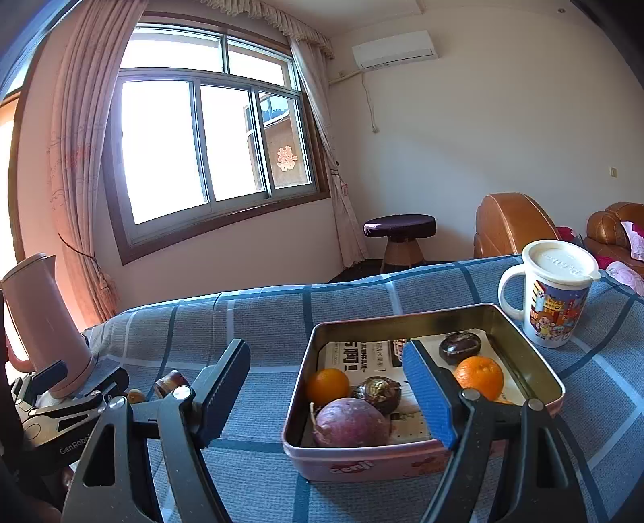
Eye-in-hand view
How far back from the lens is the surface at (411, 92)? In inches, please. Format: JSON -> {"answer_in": 69}
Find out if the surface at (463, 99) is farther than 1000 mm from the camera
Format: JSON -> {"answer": true}
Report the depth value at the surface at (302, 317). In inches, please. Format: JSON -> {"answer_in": 12}
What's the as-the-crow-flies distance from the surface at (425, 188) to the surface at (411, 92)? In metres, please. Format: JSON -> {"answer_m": 0.98}
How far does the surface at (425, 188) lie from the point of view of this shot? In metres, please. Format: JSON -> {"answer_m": 2.10}
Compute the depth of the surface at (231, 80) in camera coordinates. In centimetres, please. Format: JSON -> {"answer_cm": 125}
